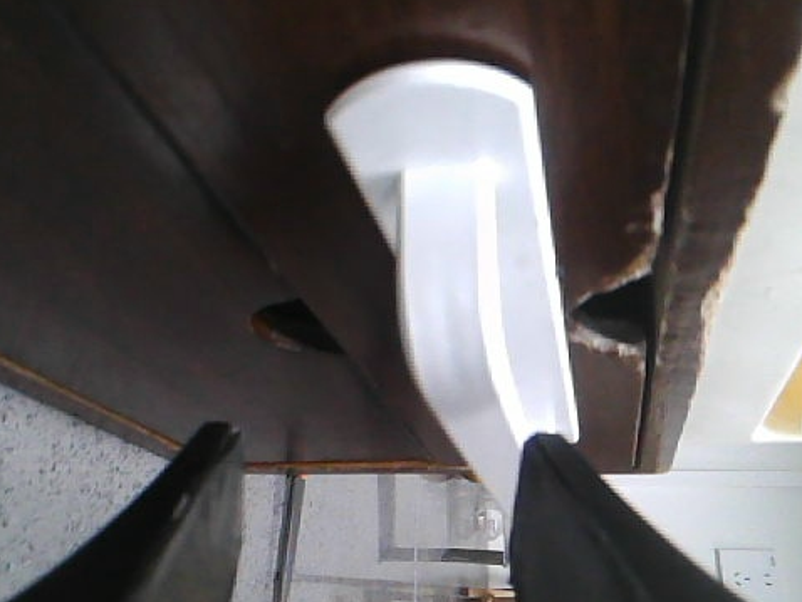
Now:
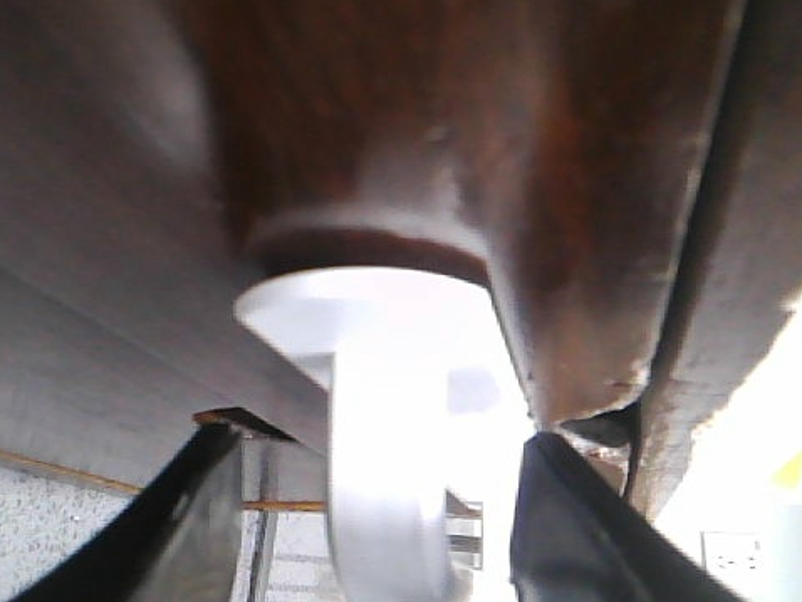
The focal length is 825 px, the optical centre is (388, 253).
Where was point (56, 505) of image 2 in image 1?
[103, 454]
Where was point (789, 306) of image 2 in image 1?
[778, 105]
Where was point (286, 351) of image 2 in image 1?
[360, 172]
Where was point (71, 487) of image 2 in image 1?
[117, 438]
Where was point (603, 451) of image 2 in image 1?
[621, 349]
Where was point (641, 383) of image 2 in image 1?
[657, 230]
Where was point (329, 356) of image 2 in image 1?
[397, 177]
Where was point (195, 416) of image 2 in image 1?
[253, 314]
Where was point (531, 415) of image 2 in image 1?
[558, 283]
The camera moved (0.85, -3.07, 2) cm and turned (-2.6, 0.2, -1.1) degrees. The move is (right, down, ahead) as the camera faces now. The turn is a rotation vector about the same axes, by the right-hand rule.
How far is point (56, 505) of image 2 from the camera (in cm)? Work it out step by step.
In image 1: (103, 454)
Lens distortion: small
Without the rotation = (103, 454) rotated by (2.6, -0.2, 1.1) degrees = (99, 410)
Parallax in y = 410 - 505 = -95 px
Pixels from centre = 410 - 253 = 157 px
Depth = (focal length × move down - pixels from centre × move ahead) / parallax = (825 × (-3.07) - 157 × 2) / (-95) = (-2532.75 - 314) / (-95) = -2846.75 / (-95) = 30.0 cm
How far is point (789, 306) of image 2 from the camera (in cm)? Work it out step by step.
In image 1: (778, 105)
Lens distortion: small
Without the rotation = (778, 105) rotated by (2.6, -0.2, 1.1) degrees = (781, 74)
Parallax in y = 74 - 306 = -232 px
Pixels from centre = 74 - 253 = -179 px
Depth = (focal length × move down - pixels from centre × move ahead) / parallax = (825 × (-3.07) - (-179) × 2) / (-232) = (-2532.75 - (-358)) / (-232) = -2174.75 / (-232) = 9.4 cm
